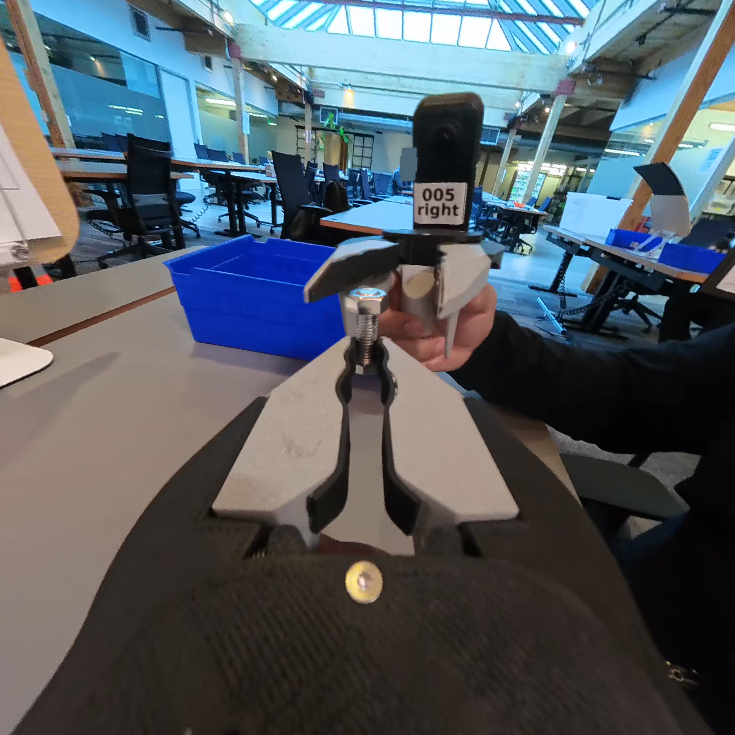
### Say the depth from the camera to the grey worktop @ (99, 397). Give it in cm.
That's 29.6 centimetres.

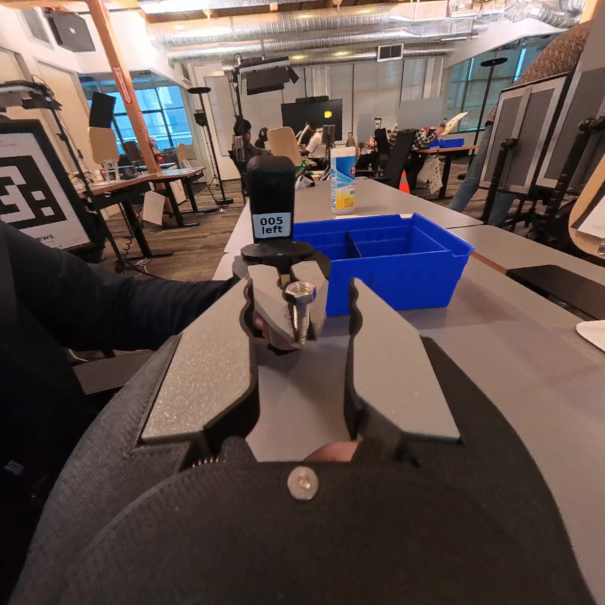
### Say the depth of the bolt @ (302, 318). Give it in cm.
That's 16.0 centimetres.

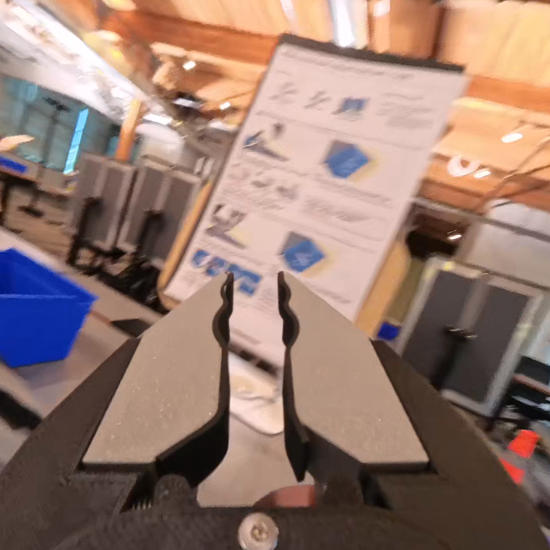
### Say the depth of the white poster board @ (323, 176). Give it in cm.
That's 50.3 centimetres.

